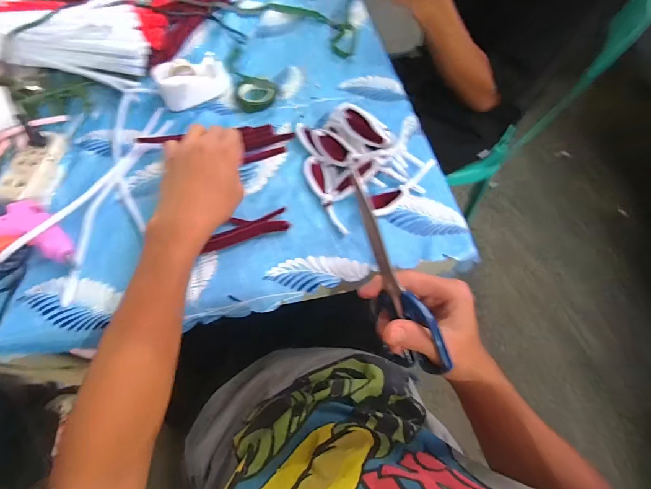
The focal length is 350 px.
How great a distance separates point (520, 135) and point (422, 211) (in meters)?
0.548

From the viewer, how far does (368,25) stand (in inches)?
24.82

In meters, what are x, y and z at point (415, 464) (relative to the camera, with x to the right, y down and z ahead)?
(0.092, 0.227, 0.345)

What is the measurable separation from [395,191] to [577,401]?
982 mm

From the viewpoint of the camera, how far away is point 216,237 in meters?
0.419

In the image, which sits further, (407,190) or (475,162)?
(475,162)

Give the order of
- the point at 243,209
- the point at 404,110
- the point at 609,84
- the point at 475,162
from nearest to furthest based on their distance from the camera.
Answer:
the point at 243,209, the point at 404,110, the point at 475,162, the point at 609,84

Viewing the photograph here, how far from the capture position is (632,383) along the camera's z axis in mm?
996

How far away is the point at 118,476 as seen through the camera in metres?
0.281

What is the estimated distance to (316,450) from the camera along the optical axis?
15.53 inches

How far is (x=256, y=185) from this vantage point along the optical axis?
46.0 cm

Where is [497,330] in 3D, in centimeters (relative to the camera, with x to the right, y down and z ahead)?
(55.0, 27.5, 110.0)

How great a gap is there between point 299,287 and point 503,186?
1.183 meters

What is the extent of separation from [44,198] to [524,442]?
2.004 feet

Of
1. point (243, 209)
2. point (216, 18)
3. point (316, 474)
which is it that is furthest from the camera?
point (216, 18)

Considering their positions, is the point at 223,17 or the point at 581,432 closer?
the point at 223,17

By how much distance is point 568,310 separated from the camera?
3.621 ft

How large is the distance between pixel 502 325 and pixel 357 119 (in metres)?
0.924

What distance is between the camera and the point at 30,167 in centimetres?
43.2

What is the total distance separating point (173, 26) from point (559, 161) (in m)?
1.563

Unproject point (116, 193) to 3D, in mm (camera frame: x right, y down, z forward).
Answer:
(-266, -64, 441)

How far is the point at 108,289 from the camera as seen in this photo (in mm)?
377

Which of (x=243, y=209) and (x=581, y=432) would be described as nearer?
(x=243, y=209)
